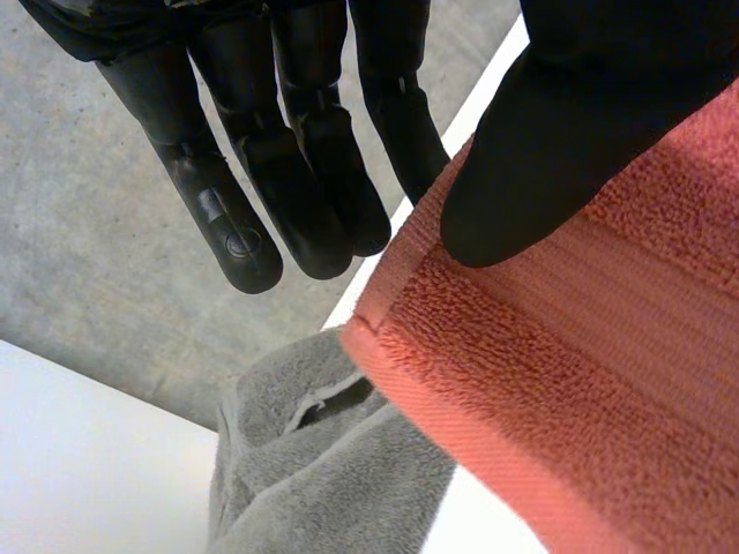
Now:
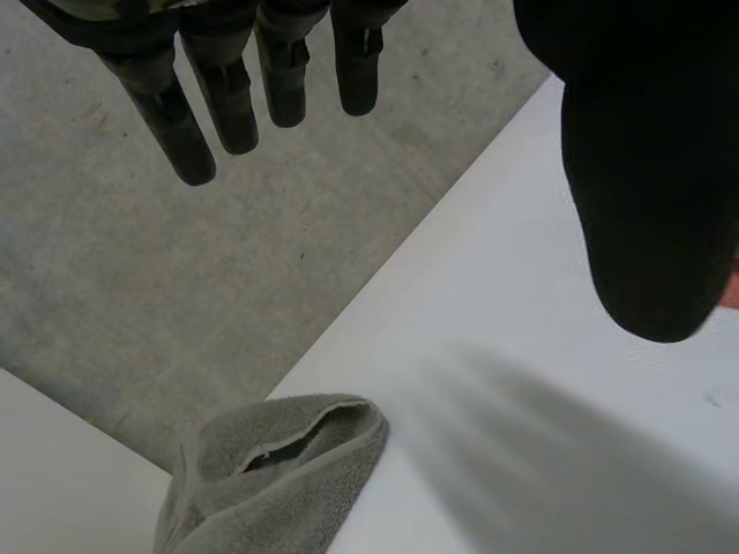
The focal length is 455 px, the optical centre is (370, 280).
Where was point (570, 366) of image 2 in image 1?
out of view
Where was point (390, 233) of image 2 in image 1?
[432, 118]
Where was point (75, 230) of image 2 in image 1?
[54, 172]
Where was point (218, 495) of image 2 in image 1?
[267, 464]
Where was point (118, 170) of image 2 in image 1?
[85, 88]
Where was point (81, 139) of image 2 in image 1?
[30, 54]
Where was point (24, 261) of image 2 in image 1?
[6, 219]
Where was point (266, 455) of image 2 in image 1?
[320, 405]
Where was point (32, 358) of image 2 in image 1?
[45, 329]
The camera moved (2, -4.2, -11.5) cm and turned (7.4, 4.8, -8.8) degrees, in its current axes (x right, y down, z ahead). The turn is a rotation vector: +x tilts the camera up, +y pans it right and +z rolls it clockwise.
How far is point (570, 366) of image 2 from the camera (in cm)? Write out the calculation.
Same point in image 1: out of view, so can't triangulate
Depth ≈ 26.2 cm
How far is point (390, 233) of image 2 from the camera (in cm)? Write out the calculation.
Same point in image 1: (432, 118)
Lens distortion: small
With the camera's turn undone = (432, 118) rotated by (-7.4, -4.8, 8.8) degrees = (411, 191)
Parallax in y = 191 − 233 = -42 px
Pixels from centre = 191 − 280 = -89 px
Depth = (focal length × move down − pixels from centre × move ahead) / parallax = (455 × (-4.2) − (-89) × (-11.5)) / (-42) = (-1911 − 1023.5) / (-42) = -2934.5 / (-42) = 69.9 cm
